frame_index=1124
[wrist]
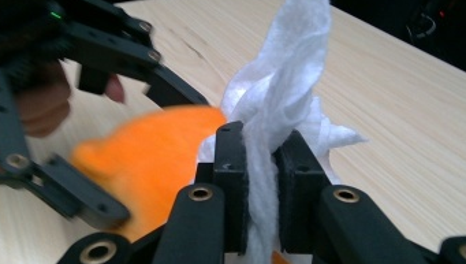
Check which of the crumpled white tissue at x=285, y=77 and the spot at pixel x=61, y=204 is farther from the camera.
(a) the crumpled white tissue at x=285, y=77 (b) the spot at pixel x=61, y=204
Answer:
b
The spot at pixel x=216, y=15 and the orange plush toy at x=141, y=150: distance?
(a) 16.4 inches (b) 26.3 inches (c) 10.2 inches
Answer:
a
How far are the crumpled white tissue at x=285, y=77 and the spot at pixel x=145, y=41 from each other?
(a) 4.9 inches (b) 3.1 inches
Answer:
a
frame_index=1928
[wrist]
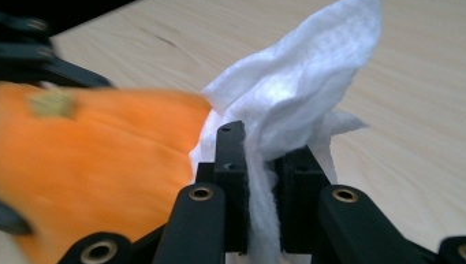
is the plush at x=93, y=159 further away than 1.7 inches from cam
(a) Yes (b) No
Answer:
a
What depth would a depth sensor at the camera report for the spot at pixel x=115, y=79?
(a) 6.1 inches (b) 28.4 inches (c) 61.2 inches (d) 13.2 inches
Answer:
d
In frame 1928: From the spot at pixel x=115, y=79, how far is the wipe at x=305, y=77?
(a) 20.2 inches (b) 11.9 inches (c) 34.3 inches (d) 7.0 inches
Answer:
b
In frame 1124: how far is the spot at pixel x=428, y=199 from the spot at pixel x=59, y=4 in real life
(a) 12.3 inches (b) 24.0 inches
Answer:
a
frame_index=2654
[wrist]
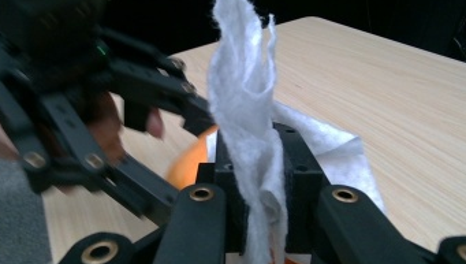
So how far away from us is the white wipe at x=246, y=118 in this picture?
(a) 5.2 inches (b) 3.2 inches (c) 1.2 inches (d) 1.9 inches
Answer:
b
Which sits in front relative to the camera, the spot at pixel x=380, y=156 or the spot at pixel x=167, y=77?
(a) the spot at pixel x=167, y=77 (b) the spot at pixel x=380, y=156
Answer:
a
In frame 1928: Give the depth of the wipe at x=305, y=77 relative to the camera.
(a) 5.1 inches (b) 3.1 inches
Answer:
b
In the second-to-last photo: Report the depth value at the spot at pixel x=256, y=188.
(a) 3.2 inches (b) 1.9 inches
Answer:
a
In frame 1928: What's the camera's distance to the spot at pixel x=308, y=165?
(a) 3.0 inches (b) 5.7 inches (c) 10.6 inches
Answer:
a
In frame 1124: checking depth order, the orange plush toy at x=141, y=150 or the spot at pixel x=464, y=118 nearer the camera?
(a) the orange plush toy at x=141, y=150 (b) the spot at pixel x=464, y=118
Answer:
a
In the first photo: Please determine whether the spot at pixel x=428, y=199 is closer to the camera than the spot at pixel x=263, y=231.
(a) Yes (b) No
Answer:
b
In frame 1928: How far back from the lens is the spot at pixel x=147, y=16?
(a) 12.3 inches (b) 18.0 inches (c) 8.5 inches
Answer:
b
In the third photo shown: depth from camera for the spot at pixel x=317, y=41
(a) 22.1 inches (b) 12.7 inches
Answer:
a
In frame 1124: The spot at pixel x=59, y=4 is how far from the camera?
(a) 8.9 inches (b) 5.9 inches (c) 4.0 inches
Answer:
b
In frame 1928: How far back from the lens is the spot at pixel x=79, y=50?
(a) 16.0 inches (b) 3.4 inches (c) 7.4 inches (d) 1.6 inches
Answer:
a
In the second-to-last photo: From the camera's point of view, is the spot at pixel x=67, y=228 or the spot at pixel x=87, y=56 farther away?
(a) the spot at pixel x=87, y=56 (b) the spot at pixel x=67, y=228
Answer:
a
